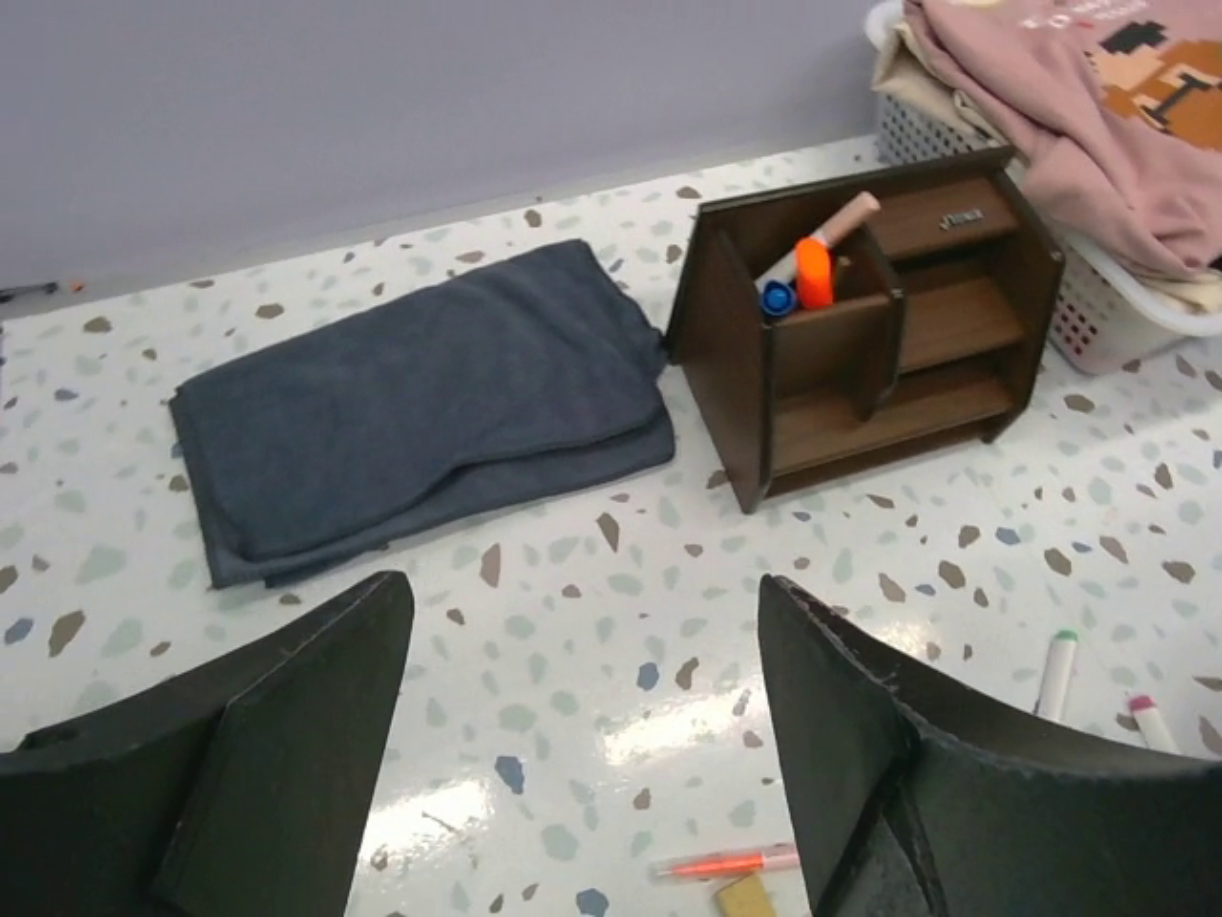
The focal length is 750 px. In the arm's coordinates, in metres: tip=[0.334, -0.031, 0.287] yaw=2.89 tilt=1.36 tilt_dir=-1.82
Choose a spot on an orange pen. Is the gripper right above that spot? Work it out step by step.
Orange pen: at (774, 860)
Spot straight below the gripper: (590, 776)
Gap right in the image ~ 0.093 m
Gap up in the image ~ -0.040 m
Image right, in the arm's axes = (cos(yaw), sin(yaw)) = (cos(2.89), sin(2.89)) = (-0.969, 0.249)
Image up, in the arm's axes = (-sin(yaw), cos(yaw)) = (-0.249, -0.969)
Move = gap right * image right + gap up * image up = 0.093 * (-0.969, 0.249) + (-0.040) * (-0.249, -0.969) = (-0.080, 0.062) m
Target = tip + move = (0.334, -0.031) + (-0.080, 0.062) = (0.254, 0.031) m
Distance to move = sqrt((-0.080)**2 + 0.062**2) = 0.101 m
Lined up (within 0.02 m)? 0.101 >= 0.02, so no
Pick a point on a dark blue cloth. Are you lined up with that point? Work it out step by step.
Dark blue cloth: at (493, 390)
Spot straight below the gripper: (590, 776)
Gap right in the image ~ -0.068 m
Gap up in the image ~ 0.232 m
Image right, in the arm's axes = (cos(yaw), sin(yaw)) = (cos(2.89), sin(2.89)) = (-0.969, 0.249)
Image up, in the arm's axes = (-sin(yaw), cos(yaw)) = (-0.249, -0.969)
Move = gap right * image right + gap up * image up = -0.068 * (-0.969, 0.249) + 0.232 * (-0.249, -0.969) = (0.008, -0.242) m
Target = tip + move = (0.334, -0.031) + (0.008, -0.242) = (0.342, -0.273) m
Distance to move = sqrt(0.008**2 + (-0.242)**2) = 0.242 m
Lined up (within 0.02 m)? 0.242 >= 0.02, so no
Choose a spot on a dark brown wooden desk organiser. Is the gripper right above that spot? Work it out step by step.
Dark brown wooden desk organiser: at (919, 363)
Spot straight below the gripper: (590, 776)
Gap right in the image ~ 0.184 m
Gap up in the image ~ 0.209 m
Image right, in the arm's axes = (cos(yaw), sin(yaw)) = (cos(2.89), sin(2.89)) = (-0.969, 0.249)
Image up, in the arm's axes = (-sin(yaw), cos(yaw)) = (-0.249, -0.969)
Move = gap right * image right + gap up * image up = 0.184 * (-0.969, 0.249) + 0.209 * (-0.249, -0.969) = (-0.230, -0.157) m
Target = tip + move = (0.334, -0.031) + (-0.230, -0.157) = (0.104, -0.188) m
Distance to move = sqrt((-0.230)**2 + (-0.157)**2) = 0.278 m
Lined up (within 0.02 m)? 0.278 >= 0.02, so no
